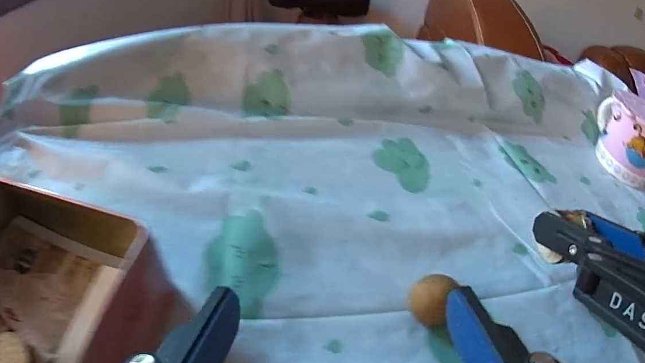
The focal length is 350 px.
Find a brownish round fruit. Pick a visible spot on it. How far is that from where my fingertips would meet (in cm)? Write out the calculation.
Where the fingertips would meet: pixel (342, 292), depth ~ 13.1 cm
Brownish round fruit: pixel (427, 294), depth ~ 16.0 cm
Ahead = object depth - fingertip depth = 16.0 - 13.1 = 2.9 cm
Right of the fingertips ~ 4.1 cm
Down from the fingertips ~ 1.0 cm
Straight-line distance = sqrt(ahead**2 + right**2 + down**2) = sqrt(2.9**2 + 4.1**2 + 1.0**2) = 5.1 cm
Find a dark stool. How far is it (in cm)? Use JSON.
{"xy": [323, 2], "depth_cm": 166.1}
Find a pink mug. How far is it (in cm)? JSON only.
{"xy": [637, 139], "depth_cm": 27.2}
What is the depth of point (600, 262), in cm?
10.5
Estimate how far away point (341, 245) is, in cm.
20.1
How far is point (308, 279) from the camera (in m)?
0.18
